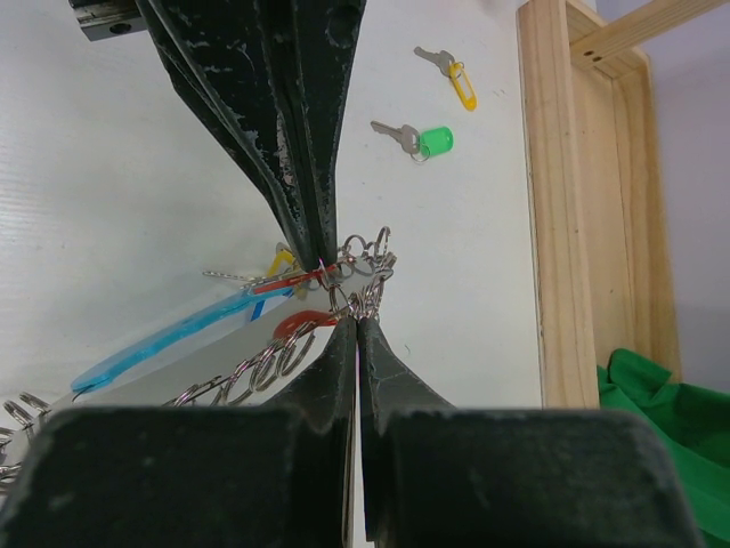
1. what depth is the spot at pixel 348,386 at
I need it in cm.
It's 9.0 cm away.
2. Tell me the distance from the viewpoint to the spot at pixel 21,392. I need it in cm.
Maybe 21.3 cm.
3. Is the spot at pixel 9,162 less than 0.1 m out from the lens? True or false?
False
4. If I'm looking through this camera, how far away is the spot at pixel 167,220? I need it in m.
0.262 m or so.
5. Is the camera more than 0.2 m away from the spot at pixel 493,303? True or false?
True
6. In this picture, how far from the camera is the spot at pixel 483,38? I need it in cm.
It's 46.9 cm away.
